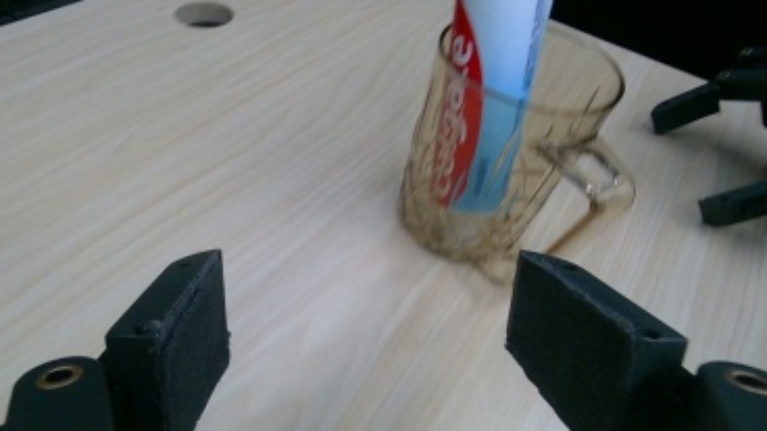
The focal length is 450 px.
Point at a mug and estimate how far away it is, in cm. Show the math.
Pixel: (467, 211)
Edge pixels: (492, 280), (561, 29)
Apparent size = sqrt((561 - 492)^2 + (280 - 29)^2) = 260 px
Actual size ≈ 12.7 cm
Distance = focal length * actual size / apparent size = 450 * 12.7 / 260 = 22.0 cm
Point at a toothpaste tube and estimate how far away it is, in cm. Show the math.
Pixel: (497, 34)
Edge pixels: (444, 91), (521, 109)
Apparent size = sqrt((521 - 444)^2 + (109 - 91)^2) = 79 px
Actual size ≈ 3.3 cm
Distance = focal length * actual size / apparent size = 450 * 3.3 / 79 = 18.8 cm
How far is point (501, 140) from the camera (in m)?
0.190
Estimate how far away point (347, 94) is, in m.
0.333
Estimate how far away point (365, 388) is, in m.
0.199
